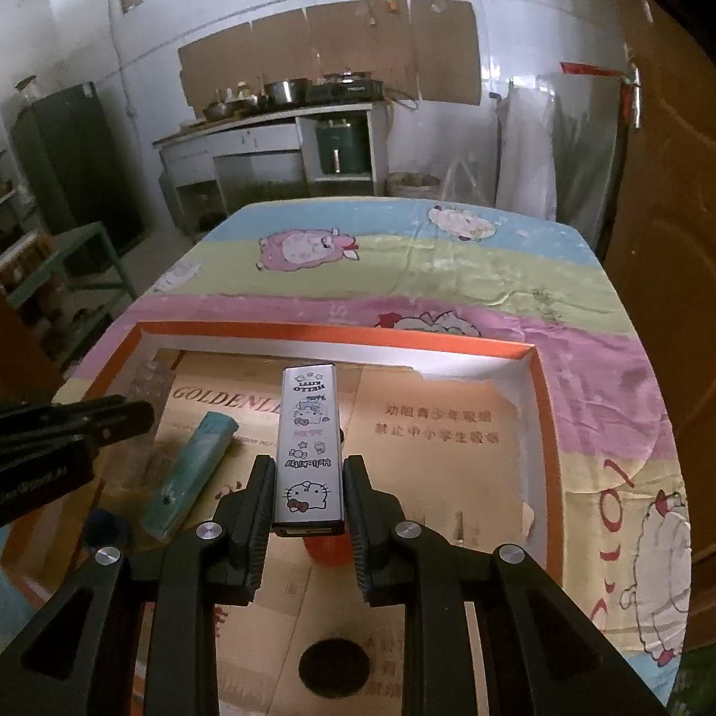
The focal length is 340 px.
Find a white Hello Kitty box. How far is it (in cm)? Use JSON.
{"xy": [308, 435], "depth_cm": 12.9}
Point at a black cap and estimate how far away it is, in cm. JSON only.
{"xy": [333, 665], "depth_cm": 10.5}
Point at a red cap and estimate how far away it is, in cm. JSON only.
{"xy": [326, 548], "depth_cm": 13.9}
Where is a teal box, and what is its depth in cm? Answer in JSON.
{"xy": [191, 474], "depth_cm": 17.1}
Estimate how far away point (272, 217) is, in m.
0.452
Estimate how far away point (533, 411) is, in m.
0.162
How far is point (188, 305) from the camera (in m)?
0.321
